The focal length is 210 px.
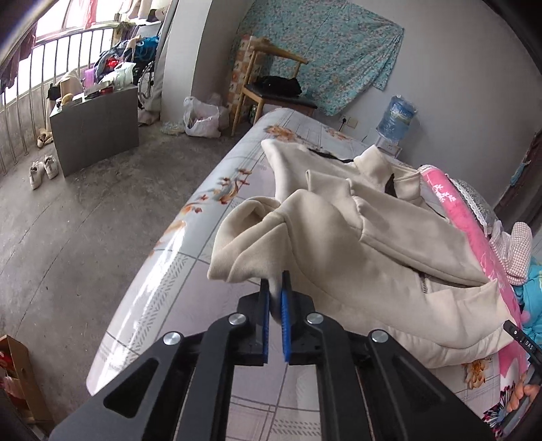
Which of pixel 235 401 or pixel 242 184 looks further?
pixel 242 184

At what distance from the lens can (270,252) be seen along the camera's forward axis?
0.423ft

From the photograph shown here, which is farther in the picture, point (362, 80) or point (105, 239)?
point (362, 80)

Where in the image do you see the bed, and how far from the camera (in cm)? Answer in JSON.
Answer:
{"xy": [190, 244], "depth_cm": 18.7}

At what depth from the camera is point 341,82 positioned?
4.565ft

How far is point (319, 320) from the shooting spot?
0.08m

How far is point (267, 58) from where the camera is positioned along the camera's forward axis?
133.5 centimetres

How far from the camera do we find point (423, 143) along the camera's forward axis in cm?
152.4

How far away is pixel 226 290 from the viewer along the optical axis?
168 millimetres

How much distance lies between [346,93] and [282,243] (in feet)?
6.13

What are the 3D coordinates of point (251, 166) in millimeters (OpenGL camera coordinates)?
(-30, 94, -302)

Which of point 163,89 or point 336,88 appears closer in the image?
point 163,89

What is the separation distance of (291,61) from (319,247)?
6.055ft

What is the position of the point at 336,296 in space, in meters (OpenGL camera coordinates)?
(0.055, -0.058, -0.163)

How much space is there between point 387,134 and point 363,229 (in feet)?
5.57

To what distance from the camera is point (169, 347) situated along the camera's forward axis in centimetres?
6.1

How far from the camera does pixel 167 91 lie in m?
1.17

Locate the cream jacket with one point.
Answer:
(356, 237)

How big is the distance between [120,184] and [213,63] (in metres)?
1.14
